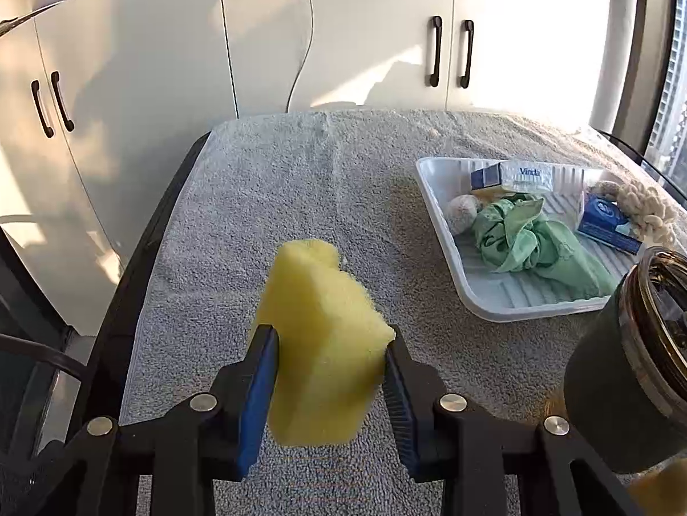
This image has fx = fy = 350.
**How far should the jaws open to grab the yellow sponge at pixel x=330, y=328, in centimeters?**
3.6 centimeters

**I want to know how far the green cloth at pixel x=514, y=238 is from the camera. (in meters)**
0.210 meters

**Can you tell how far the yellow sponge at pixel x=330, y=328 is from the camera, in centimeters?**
10.0 centimeters

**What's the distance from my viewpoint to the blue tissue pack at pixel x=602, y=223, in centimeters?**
25.2 centimeters

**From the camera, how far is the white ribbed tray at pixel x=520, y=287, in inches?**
9.2 inches

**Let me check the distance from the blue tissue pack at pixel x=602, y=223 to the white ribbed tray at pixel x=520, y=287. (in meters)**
0.125 meters

